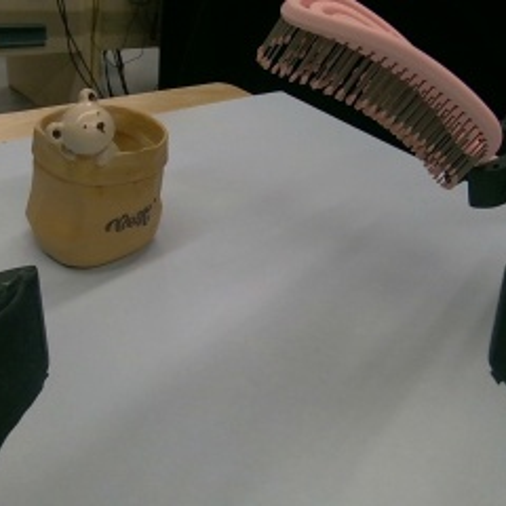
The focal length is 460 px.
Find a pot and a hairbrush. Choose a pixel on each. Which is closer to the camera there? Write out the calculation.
Pot: at (95, 190), depth ~ 25.2 cm
Hairbrush: at (384, 89), depth ~ 19.3 cm
Comparison: 19.3 < 25.2
Closer to the camera: hairbrush
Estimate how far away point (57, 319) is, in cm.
24.9
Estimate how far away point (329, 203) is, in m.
0.419
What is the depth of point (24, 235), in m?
0.299
